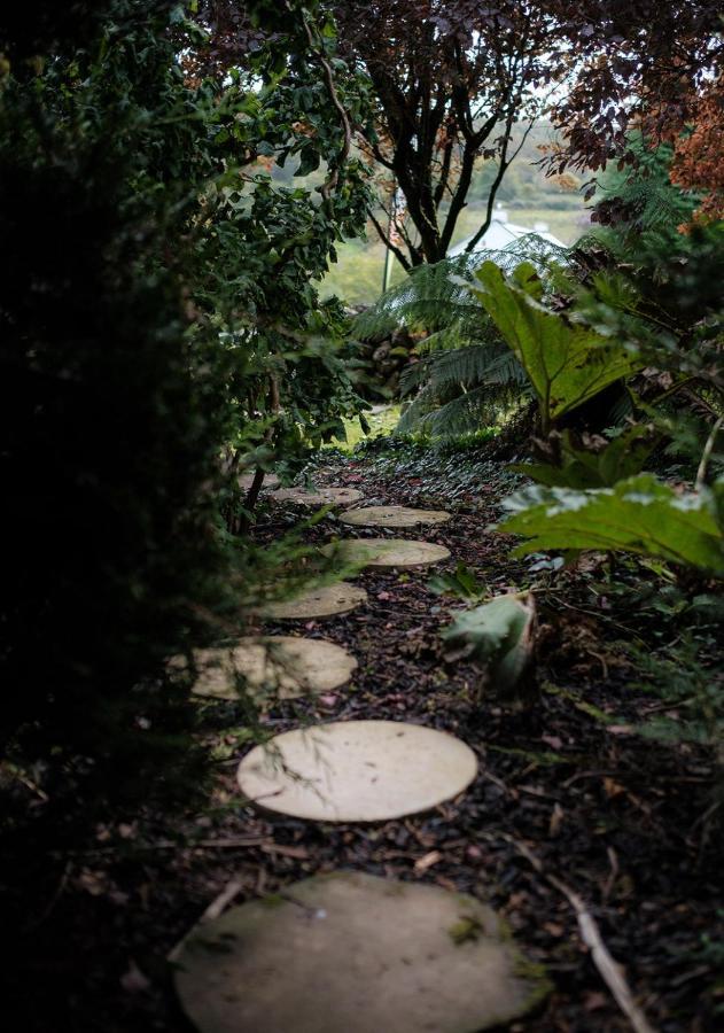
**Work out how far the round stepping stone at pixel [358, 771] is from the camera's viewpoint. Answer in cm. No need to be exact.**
about 241 cm

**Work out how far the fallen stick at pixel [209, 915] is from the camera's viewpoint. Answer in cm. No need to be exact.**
about 210 cm

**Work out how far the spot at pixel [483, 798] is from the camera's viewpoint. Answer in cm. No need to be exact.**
about 237 cm

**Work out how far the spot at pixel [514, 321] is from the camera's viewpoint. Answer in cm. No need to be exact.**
about 313 cm

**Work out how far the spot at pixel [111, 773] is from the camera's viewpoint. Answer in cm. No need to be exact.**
about 207 cm

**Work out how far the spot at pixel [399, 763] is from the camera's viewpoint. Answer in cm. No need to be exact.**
about 243 cm

